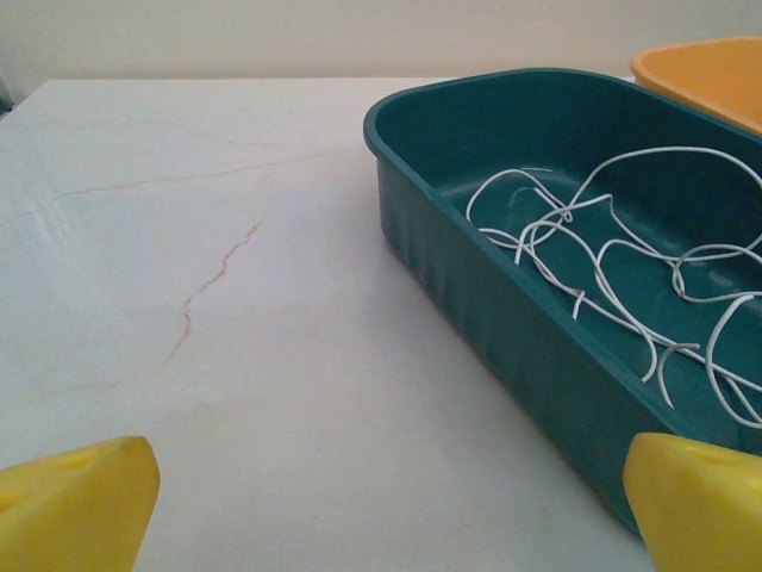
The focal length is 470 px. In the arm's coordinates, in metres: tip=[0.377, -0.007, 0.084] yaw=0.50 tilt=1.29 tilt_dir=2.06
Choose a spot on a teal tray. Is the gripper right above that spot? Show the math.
Teal tray: at (500, 299)
Where the gripper would land: below the image
Error right in the image ≈ 0.038 m
Error up in the image ≈ 0.065 m
Image right, in the arm's axes = (cos(yaw), sin(yaw)) = (cos(0.50), sin(0.50)) = (0.878, 0.479)
Image up, in the arm's axes = (-sin(yaw), cos(yaw)) = (-0.479, 0.878)
Move = error right · image right + error up · image up = 0.038 · (0.878, 0.479) + 0.065 · (-0.479, 0.878) = (0.002, 0.075) m
Target = tip + move = (0.377, -0.007) + (0.002, 0.075) = (0.379, 0.068) m
Length of the move = √(0.002² + 0.075²) = 0.075 m
Lined up (within 0.02 m)? 0.075 ≥ 0.02, so no
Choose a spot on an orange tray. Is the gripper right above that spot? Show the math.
Orange tray: at (714, 78)
Where the gripper would land: below the image
Error right in the image ≈ 0.239 m
Error up in the image ≈ 0.304 m
Image right, in the arm's axes = (cos(yaw), sin(yaw)) = (cos(0.50), sin(0.50)) = (0.878, 0.479)
Image up, in the arm's axes = (-sin(yaw), cos(yaw)) = (-0.479, 0.878)
Move = error right · image right + error up · image up = 0.239 · (0.878, 0.479) + 0.304 · (-0.479, 0.878) = (0.064, 0.381) m
Target = tip + move = (0.377, -0.007) + (0.064, 0.381) = (0.441, 0.374) m
Length of the move = √(0.064² + 0.381²) = 0.386 m
Lined up (within 0.02 m)? 0.386 ≥ 0.02, so no
